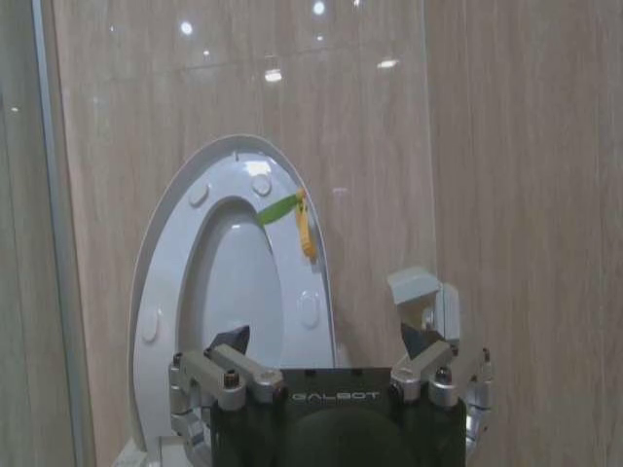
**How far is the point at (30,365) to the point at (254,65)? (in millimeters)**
875 millimeters.

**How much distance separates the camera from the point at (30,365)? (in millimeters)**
850 millimeters.

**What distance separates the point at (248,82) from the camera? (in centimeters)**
90.3 centimeters.

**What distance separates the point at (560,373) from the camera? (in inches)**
15.9 inches.

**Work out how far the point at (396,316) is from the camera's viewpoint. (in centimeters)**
88.2 centimeters.

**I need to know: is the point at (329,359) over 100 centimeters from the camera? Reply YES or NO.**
NO.

